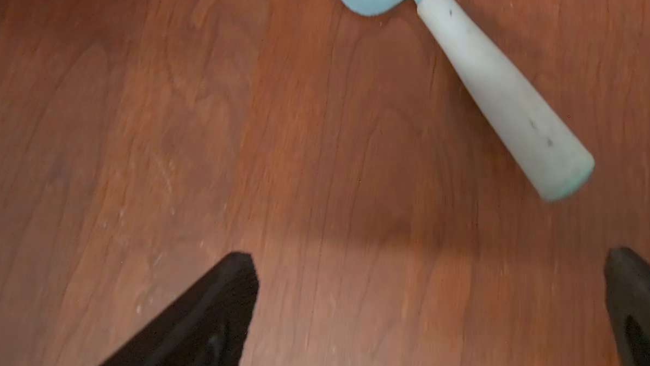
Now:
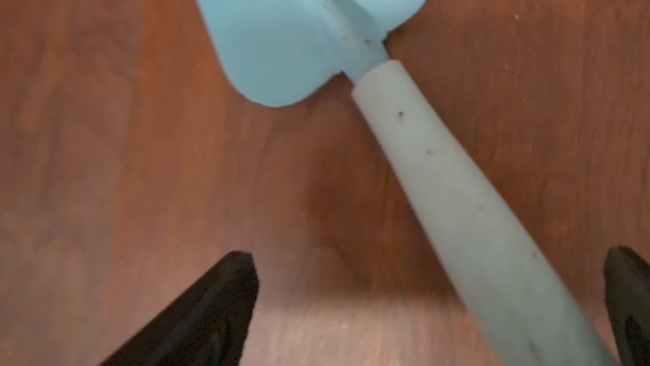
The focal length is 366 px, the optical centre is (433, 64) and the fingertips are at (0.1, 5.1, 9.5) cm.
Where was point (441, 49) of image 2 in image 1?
out of view
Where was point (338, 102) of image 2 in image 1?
[403, 20]
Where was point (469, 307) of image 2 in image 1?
[493, 114]
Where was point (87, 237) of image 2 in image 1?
[232, 95]
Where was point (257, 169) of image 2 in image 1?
[349, 58]
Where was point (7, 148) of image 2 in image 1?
[181, 36]
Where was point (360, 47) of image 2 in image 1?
out of view
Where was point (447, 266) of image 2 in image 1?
[477, 91]
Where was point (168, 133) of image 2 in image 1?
[291, 32]
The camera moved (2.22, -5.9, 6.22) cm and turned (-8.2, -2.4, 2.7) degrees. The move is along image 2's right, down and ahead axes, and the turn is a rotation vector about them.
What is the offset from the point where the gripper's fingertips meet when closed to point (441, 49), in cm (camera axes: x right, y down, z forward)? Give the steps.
Same point in image 1: out of view, so can't triangulate
Depth by eye ≈ 12.3 cm
Right of the camera = (x − centre x) × depth ÷ focal length = (441 − 433) × 12.3 ÷ 366 = 0.3 cm
Down from the camera = (y − centre y) × depth ÷ focal length = (49 − 64) × 12.3 ÷ 366 = -0.5 cm
From the fingertips = (right, down, depth) − fingertips = (0.3, -0.5, 12.3) − (0.1, 5.1, 9.5) = (0.2, -5.6, 2.8) cm
Would closing now pinch that exact spot? no
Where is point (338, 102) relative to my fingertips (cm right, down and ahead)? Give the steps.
Same point in image 1: (403, 20)
Lens distortion: small
Corrected for the turn = (403, 20) rotated by (8.2, 2.4, -2.7) degrees = (414, -33)
Shift in y = -33 − 102 = -135 px
Pixels from centre = -33 − 64 = -97 px
Depth = (focal length × move down − pixels from centre × move ahead) ÷ shift = (366 × (-5.9) − (-97) × 6.22) ÷ (-135) = (-2159.4 − (-603.34)) ÷ (-135) = -1556.06 ÷ (-135) = 11.5 cm
Right of the camera = (x − centre x) × depth ÷ focal length = (338 − 433) × 11.5 ÷ 366 = -3.0 cm
Down from the camera = (y − centre y) × depth ÷ focal length = (102 − 64) × 11.5 ÷ 366 = 1.2 cm
From the fingertips = (right, down, depth) − fingertips = (-3.0, 1.2, 11.5) − (0.1, 5.1, 9.5) = (-3.1, -3.9, 2.0) cm
Would closing now pinch that exact spot? no
